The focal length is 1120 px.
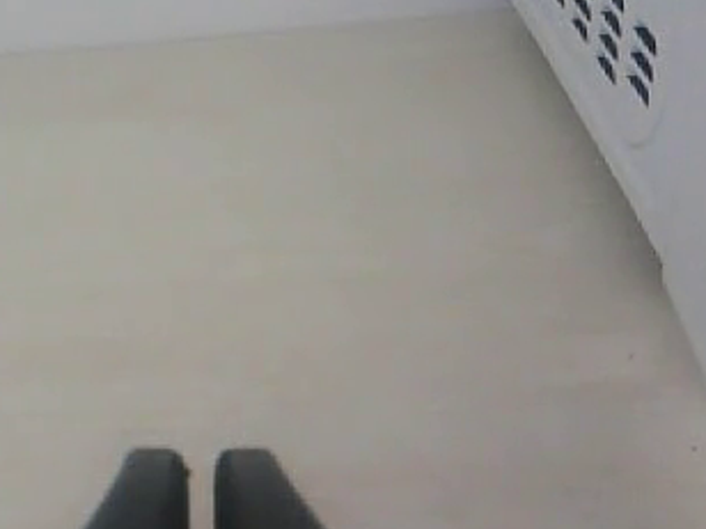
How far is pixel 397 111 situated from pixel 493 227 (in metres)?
0.115

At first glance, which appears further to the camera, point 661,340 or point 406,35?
point 406,35

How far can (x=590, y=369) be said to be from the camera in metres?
0.405

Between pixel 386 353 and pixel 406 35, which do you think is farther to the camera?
pixel 406 35

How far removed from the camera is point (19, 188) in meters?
0.518

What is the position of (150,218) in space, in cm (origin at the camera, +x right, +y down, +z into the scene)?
(-8.9, -2.0, 49.3)

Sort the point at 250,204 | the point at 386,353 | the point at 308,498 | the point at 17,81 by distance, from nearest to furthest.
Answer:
the point at 308,498 < the point at 386,353 < the point at 250,204 < the point at 17,81

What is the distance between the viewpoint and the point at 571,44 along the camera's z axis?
0.515 m

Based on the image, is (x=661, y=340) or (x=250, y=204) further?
(x=250, y=204)

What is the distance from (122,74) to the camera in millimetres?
619

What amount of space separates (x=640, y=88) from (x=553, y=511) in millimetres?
168

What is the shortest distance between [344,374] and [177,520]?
30.6 centimetres

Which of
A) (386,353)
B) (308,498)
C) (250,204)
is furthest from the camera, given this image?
(250,204)

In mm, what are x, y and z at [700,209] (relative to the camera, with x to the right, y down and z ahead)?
(111, -18, 385)

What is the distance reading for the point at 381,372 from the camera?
405 mm

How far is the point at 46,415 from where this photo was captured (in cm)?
38.6

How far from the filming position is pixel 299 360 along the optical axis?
41.0 cm

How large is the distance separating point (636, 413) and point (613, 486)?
36 millimetres

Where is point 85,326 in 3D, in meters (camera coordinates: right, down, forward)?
(-0.103, 0.024, 0.429)

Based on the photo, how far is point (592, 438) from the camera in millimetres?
377

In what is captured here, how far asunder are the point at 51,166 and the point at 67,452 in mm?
203

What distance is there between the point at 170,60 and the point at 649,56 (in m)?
0.298

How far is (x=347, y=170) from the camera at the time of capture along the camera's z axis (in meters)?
0.524
